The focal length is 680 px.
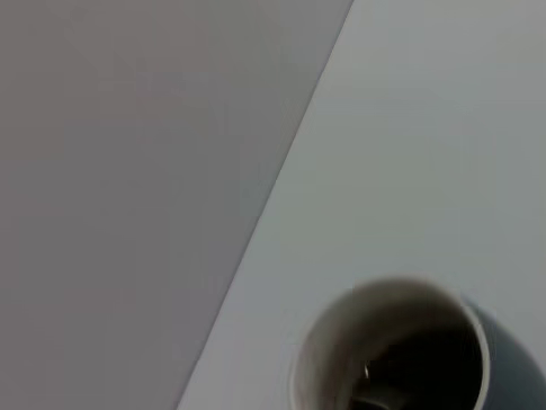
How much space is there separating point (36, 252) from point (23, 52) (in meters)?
0.095

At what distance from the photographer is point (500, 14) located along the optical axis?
18.01 inches

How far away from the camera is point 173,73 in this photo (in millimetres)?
396

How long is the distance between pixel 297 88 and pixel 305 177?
0.072m

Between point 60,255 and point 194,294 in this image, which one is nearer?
point 60,255

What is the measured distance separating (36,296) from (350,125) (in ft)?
0.788

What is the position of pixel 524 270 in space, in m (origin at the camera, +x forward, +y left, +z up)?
(0.351, -0.127, -0.033)

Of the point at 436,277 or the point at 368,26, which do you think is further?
the point at 368,26

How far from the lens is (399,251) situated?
0.398m

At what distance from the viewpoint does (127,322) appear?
1.265ft

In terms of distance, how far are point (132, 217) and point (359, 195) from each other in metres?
0.145

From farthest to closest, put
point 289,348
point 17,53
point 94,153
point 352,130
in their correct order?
point 352,130, point 289,348, point 94,153, point 17,53

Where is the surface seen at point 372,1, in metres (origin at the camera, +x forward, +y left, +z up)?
(0.536, -0.077, 0.159)

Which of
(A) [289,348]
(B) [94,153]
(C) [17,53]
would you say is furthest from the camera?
(A) [289,348]

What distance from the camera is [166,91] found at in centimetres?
39.2

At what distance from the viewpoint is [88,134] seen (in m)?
0.350

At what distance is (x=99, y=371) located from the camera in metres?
0.373

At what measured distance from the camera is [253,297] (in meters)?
0.438

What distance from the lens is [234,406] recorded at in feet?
1.315

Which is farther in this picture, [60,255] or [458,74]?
[458,74]

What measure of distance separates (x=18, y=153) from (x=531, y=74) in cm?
29.5

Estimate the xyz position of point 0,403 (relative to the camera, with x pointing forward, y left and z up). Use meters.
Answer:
(0.326, 0.128, -0.094)

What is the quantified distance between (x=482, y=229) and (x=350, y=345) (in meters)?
0.115
